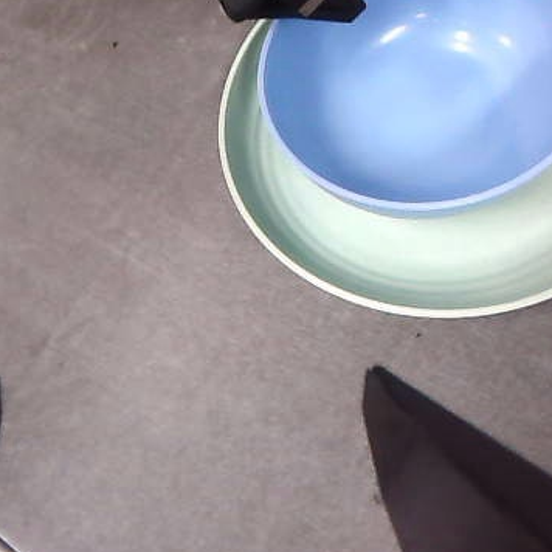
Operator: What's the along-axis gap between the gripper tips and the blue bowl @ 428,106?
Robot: ~240mm
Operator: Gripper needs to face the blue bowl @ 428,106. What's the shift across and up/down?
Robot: 122mm right, 1mm up
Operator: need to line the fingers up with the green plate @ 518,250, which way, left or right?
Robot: right
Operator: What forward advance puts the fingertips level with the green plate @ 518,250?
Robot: ~177mm
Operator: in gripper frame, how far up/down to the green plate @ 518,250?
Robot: 49mm down
